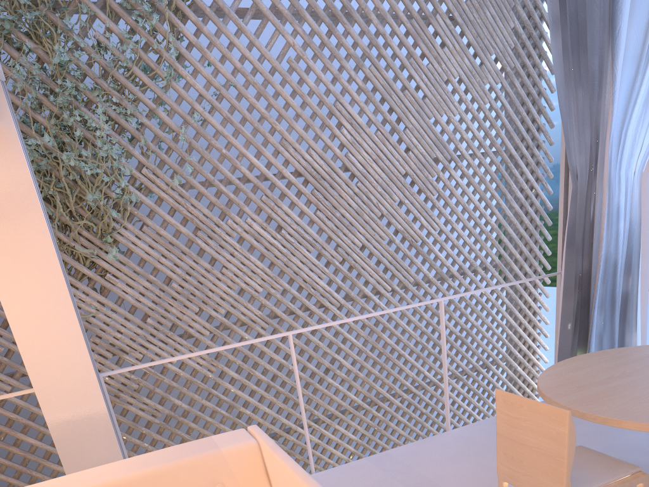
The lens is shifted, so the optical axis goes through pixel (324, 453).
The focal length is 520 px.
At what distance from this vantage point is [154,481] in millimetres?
1108

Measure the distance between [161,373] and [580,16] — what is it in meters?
2.42

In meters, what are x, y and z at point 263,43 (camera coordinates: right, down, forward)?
(-0.45, -3.03, 3.85)

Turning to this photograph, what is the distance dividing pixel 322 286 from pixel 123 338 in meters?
1.27

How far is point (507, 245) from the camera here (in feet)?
13.1

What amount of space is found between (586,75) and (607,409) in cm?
123

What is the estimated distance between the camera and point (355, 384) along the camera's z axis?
3.65 metres

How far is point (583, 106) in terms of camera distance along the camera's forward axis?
1661 millimetres

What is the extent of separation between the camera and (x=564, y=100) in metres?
1.62

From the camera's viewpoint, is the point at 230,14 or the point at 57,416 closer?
the point at 57,416

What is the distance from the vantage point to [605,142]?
1.74m

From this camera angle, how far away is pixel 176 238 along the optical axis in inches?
113

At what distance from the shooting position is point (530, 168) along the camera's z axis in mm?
3964

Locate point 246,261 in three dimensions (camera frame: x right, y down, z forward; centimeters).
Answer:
(-46, -111, 303)

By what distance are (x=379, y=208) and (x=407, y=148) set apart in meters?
0.46

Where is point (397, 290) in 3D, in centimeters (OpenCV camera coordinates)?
(51, -112, 361)

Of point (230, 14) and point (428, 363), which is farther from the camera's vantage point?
point (428, 363)

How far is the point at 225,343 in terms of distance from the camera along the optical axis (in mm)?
3176

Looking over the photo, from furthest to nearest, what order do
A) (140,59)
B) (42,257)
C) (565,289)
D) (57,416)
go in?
(140,59) → (565,289) → (57,416) → (42,257)

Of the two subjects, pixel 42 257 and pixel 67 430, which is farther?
pixel 67 430

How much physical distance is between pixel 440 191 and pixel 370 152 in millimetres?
606

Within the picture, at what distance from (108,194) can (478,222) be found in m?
2.52

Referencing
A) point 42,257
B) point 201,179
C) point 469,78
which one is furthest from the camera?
point 201,179
